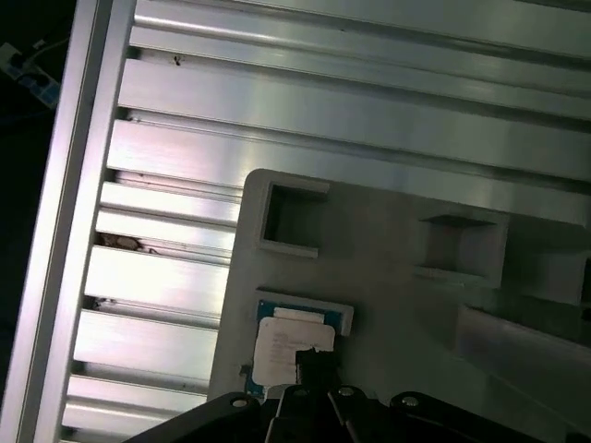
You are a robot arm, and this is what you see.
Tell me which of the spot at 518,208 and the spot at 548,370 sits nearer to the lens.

The spot at 548,370

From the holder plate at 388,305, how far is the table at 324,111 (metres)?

0.126 m

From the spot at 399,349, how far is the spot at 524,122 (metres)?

0.166 m

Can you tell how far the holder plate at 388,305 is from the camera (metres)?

0.219 m

